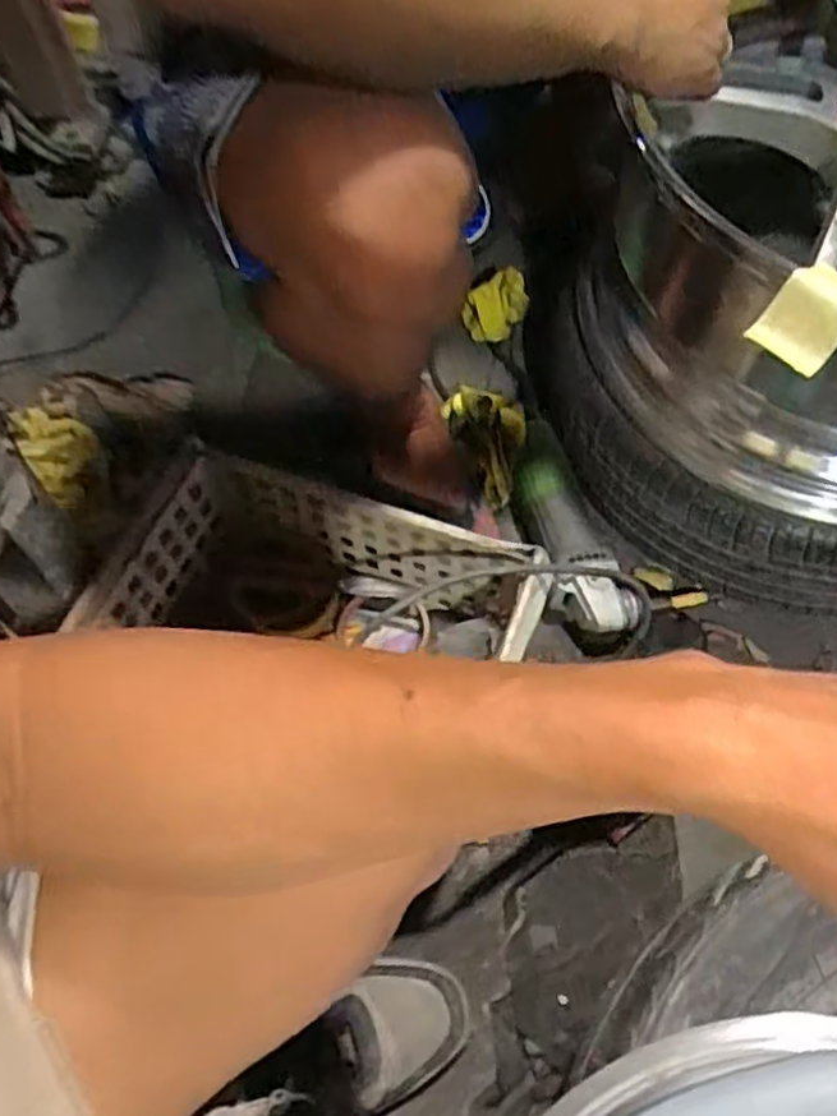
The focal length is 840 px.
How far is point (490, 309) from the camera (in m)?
1.00
